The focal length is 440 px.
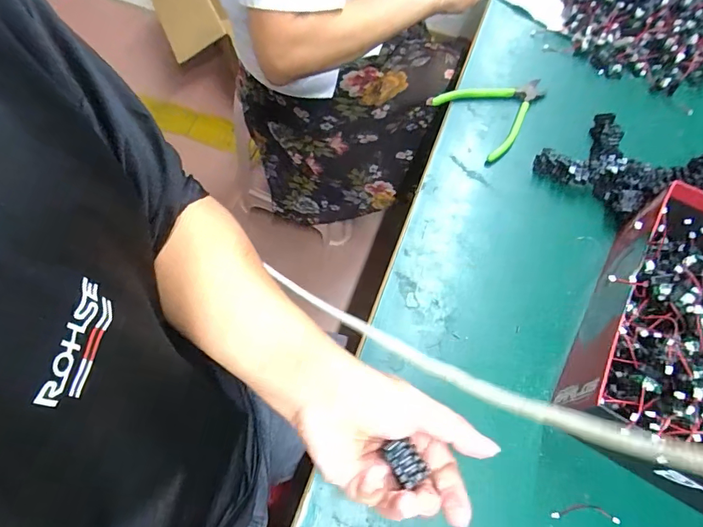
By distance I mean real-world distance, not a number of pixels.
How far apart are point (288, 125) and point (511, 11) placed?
0.45 m

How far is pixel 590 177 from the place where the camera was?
0.47 m

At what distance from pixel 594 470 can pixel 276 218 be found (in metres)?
1.00

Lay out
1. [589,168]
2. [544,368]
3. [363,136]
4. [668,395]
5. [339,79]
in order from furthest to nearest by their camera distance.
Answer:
1. [363,136]
2. [339,79]
3. [589,168]
4. [544,368]
5. [668,395]

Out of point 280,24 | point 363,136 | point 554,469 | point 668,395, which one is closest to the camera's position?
point 668,395

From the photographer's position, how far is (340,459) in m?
0.30

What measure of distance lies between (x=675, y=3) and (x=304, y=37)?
1.536 ft

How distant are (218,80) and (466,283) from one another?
1.22 m

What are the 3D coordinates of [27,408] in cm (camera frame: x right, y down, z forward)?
(-14.3, 6.4, 19.3)

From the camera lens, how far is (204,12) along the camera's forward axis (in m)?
1.42

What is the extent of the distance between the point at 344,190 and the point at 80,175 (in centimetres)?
85.2

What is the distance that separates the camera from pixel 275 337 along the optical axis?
32.6 centimetres

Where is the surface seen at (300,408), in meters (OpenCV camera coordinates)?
(-0.035, 0.100, 0.300)

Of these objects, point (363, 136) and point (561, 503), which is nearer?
point (561, 503)

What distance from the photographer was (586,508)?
356mm

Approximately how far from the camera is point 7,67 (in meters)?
0.19

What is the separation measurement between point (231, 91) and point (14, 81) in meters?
1.29

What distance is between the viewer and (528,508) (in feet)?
1.16

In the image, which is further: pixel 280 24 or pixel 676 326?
pixel 280 24

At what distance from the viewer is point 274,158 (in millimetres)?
1000

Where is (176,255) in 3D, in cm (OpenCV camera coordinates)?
(-13.8, -0.7, 34.6)

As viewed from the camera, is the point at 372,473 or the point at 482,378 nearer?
the point at 372,473

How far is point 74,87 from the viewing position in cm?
22.0
